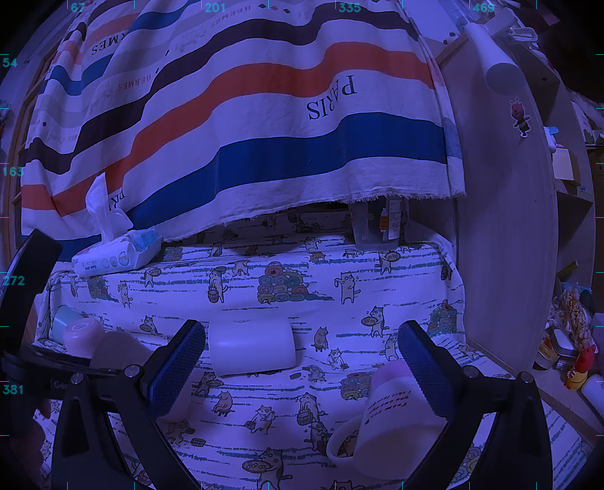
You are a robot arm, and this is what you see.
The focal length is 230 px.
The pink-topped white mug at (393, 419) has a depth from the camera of 12 cm.
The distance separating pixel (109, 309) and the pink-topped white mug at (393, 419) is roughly 50 cm.
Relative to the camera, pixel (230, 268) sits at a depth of 34 cm.
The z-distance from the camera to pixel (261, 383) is 27 cm.
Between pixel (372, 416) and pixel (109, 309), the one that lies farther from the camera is pixel (109, 309).
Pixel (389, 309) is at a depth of 35 cm.
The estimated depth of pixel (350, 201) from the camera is 32 cm.
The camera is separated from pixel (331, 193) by 36 cm.
